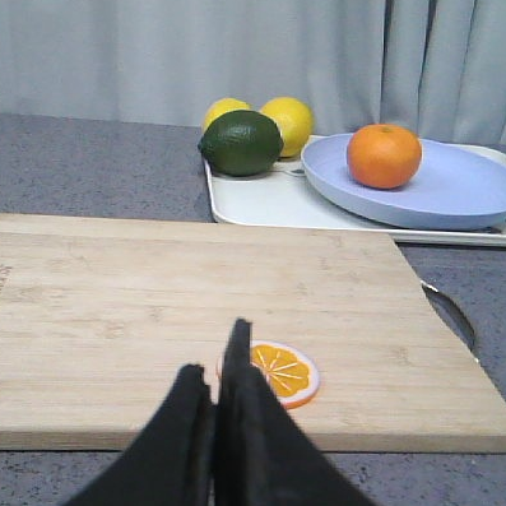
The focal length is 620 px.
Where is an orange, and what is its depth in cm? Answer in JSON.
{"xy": [383, 151], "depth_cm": 62.0}
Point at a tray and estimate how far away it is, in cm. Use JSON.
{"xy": [278, 198], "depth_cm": 62.3}
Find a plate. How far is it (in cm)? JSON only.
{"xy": [459, 191], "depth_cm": 67.7}
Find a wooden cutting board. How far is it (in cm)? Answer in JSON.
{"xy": [65, 332], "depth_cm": 37.7}
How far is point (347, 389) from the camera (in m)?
0.354
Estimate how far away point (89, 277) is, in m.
0.434
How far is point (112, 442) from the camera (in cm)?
31.7
